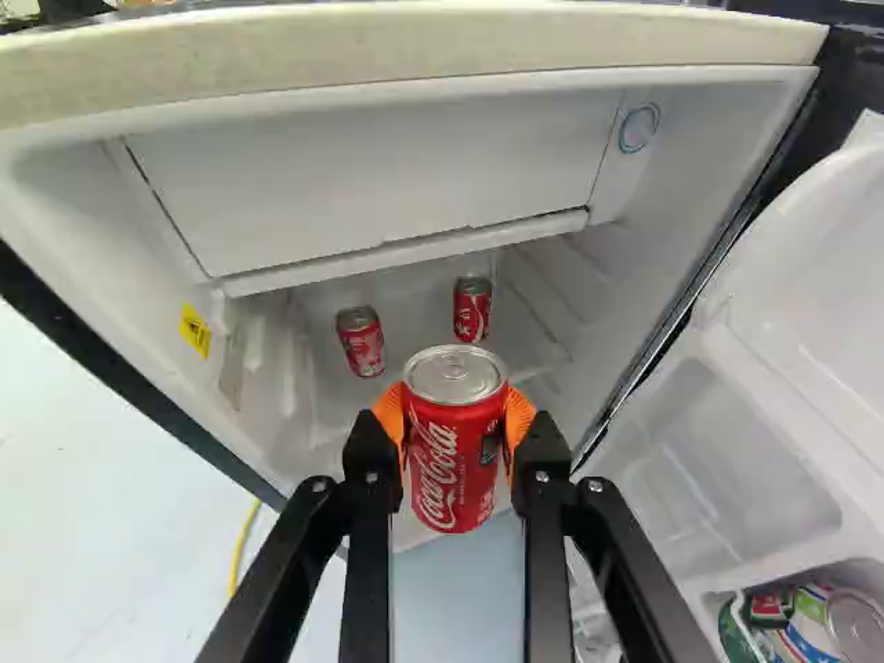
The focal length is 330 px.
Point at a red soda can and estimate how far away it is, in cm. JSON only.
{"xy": [456, 383], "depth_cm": 17.6}
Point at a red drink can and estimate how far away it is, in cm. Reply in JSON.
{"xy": [357, 323], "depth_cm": 43.4}
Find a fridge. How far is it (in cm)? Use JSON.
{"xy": [225, 176], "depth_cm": 18.9}
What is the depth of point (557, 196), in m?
0.298
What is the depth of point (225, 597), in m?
0.631
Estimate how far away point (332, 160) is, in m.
0.204
